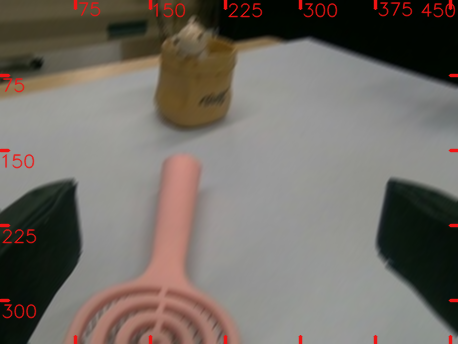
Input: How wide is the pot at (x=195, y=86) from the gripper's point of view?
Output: I'd estimate 7.4 centimetres.
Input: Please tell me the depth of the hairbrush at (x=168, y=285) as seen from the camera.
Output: It's 16.1 centimetres away.
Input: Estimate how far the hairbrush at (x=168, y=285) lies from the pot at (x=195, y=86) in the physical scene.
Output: That's roughly 20.2 centimetres.
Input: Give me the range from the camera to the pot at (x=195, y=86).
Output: The depth is 30.4 centimetres.
